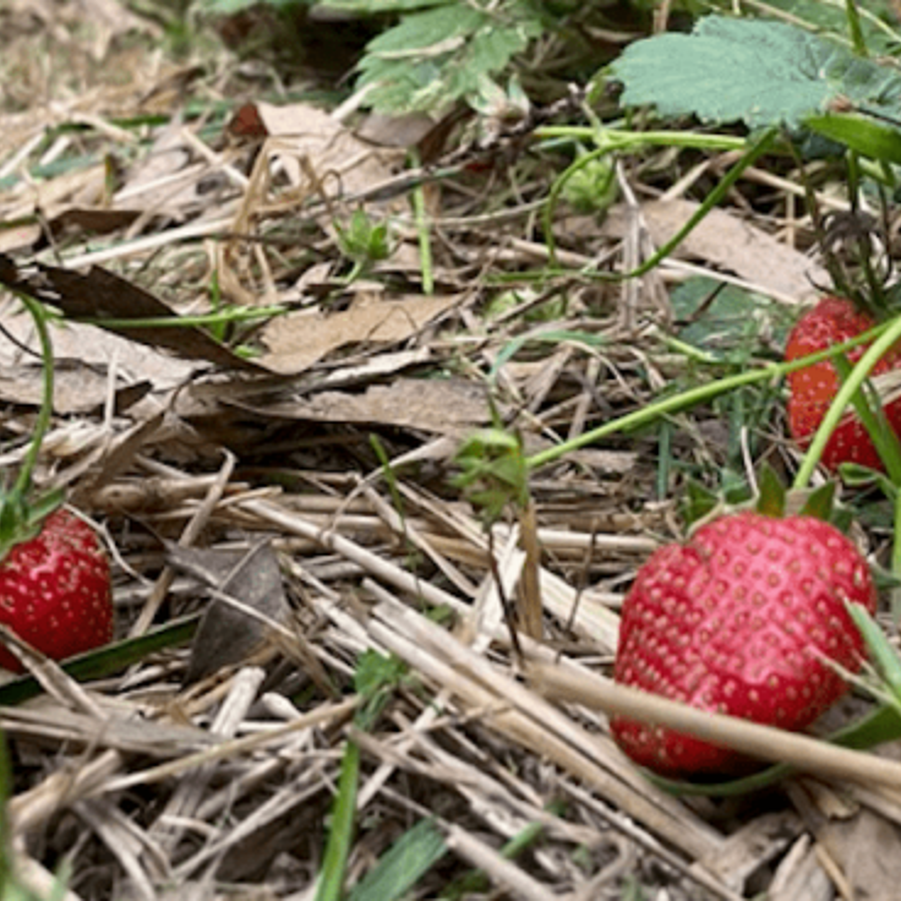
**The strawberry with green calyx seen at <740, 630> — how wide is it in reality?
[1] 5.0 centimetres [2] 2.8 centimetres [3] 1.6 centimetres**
[2] 2.8 centimetres

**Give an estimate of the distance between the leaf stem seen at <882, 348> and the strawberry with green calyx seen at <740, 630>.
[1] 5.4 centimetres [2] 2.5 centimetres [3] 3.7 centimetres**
[1] 5.4 centimetres

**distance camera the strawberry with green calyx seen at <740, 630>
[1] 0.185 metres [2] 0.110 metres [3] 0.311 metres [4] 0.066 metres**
[3] 0.311 metres

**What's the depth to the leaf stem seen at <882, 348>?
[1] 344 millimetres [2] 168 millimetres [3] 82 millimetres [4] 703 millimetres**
[1] 344 millimetres

